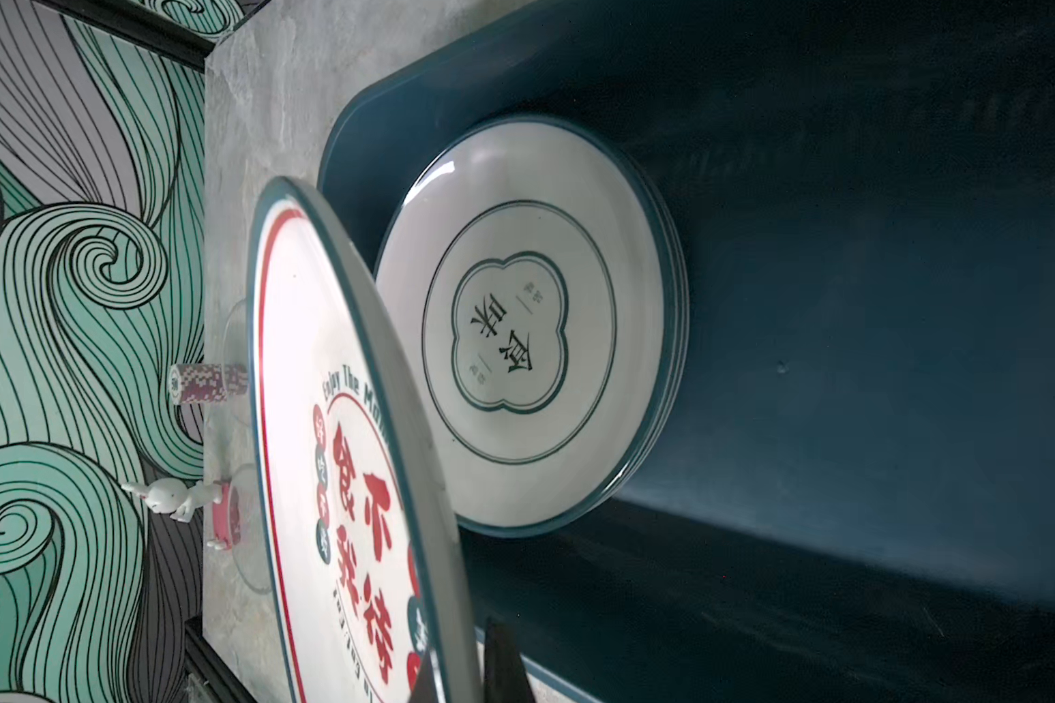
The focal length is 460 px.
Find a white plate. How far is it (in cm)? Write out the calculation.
Location: (529, 264)
Opposite edges: (480, 127), (608, 495)
Span in pixels = √((608 - 480)² + (495 - 127)²) = 390 px
Real span ≈ 17.9 cm
Distance = focal length · real span / span in pixels = 460 · 17.9 / 390 = 21.1 cm
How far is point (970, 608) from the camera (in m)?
0.153
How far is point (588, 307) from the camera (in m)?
0.210
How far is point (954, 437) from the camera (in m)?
0.155
